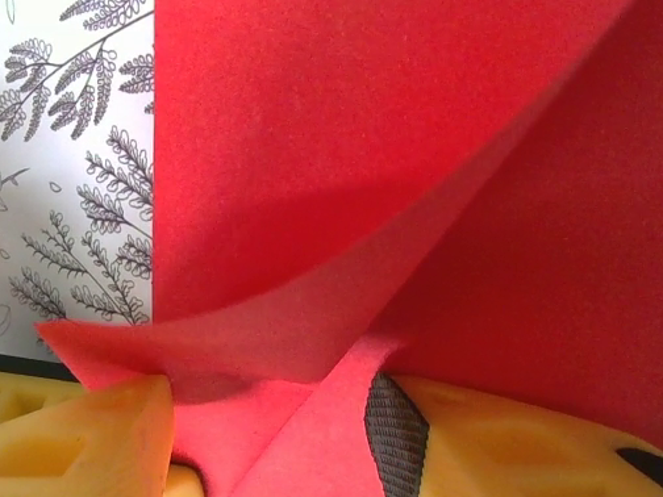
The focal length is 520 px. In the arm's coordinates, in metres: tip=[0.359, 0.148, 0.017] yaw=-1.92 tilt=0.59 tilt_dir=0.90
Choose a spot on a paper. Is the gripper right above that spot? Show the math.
Paper: at (376, 82)
Where the gripper would land: (281, 394)
Error right in the picture ≈ 0.016 m
Error up in the picture ≈ 0.056 m
Picture right, in the arm's axes = (cos(yaw), sin(yaw)) = (cos(-1.92), sin(-1.92)) = (-0.342, -0.940)
Picture up, in the arm's axes = (-sin(yaw), cos(yaw)) = (0.940, -0.342)
Move = error right * picture right + error up * picture up = 0.016 * (-0.342, -0.940) + 0.056 * (0.940, -0.342) = (0.047, -0.034) m
New position = tip + move = (0.359, 0.148) + (0.047, -0.034) = (0.406, 0.114) m
Length of the move = sqrt(0.047^2 + (-0.034)^2) = 0.058 m
Lined up (within 0.02 m)? 0.058 >= 0.02, so no
